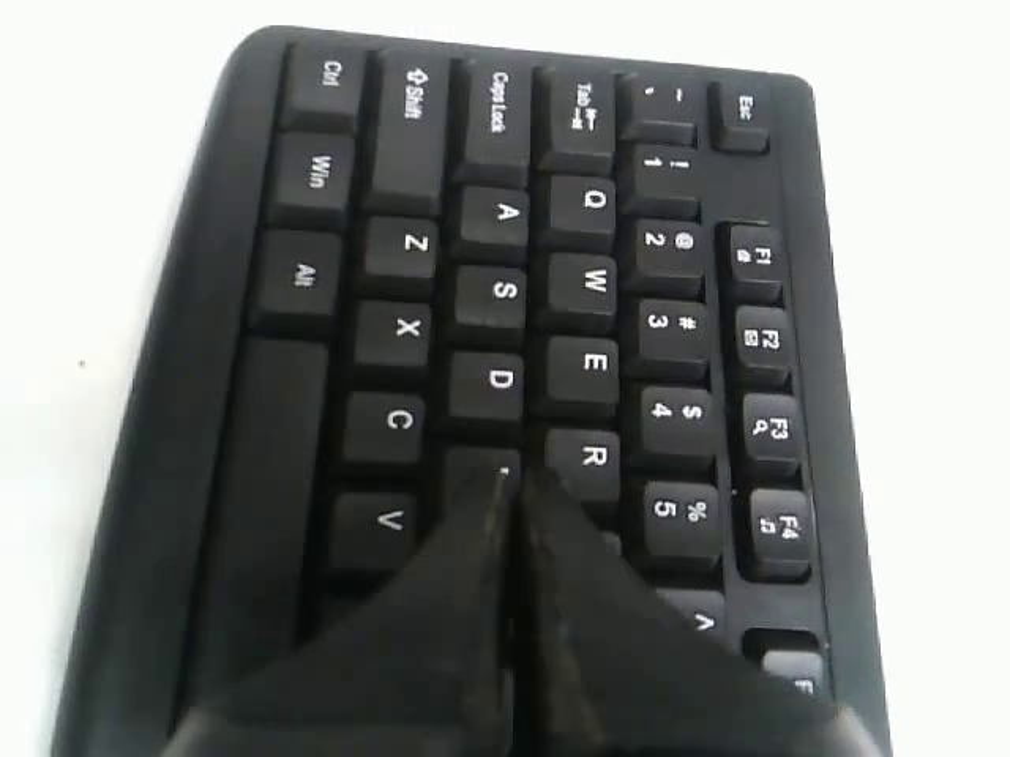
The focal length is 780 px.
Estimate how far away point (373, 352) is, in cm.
15.1
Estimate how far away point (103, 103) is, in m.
0.184
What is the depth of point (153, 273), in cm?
17.1
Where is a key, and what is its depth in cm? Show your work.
Pixel: (313, 164)
Opposite edges: (273, 176), (349, 186)
Apparent span = sqrt((349 - 273)^2 + (186 - 176)^2) = 77 px
Real span ≈ 1.6 cm
Distance from the camera = focal length * real span / apparent span = 780 * 1.6 / 77 = 16.2 cm
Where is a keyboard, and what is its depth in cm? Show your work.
Pixel: (458, 259)
Opposite edges: (132, 393), (844, 382)
Apparent span = sqrt((844 - 132)^2 + (393 - 382)^2) = 712 px
Real span ≈ 14.2 cm
Distance from the camera = focal length * real span / apparent span = 780 * 14.2 / 712 = 15.6 cm
